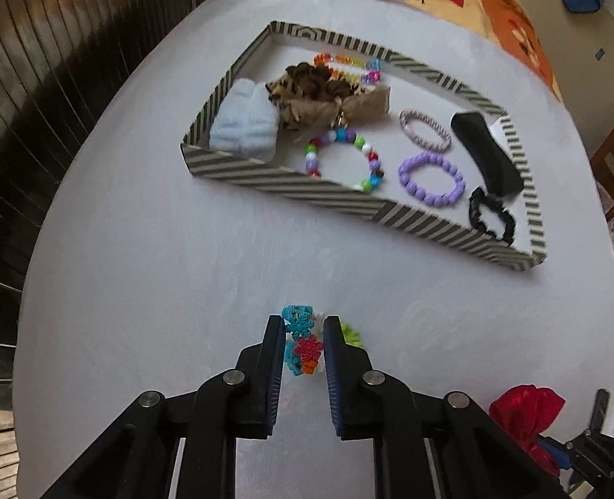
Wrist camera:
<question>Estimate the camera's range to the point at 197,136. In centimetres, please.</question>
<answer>About 18.1 centimetres from the camera.</answer>
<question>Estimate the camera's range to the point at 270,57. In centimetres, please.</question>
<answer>About 26.3 centimetres from the camera.</answer>
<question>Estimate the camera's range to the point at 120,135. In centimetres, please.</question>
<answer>About 20.0 centimetres from the camera.</answer>
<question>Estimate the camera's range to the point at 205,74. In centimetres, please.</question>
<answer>About 24.1 centimetres from the camera.</answer>
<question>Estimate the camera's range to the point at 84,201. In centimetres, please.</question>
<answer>About 17.5 centimetres from the camera.</answer>
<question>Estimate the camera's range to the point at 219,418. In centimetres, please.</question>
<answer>About 6.0 centimetres from the camera.</answer>
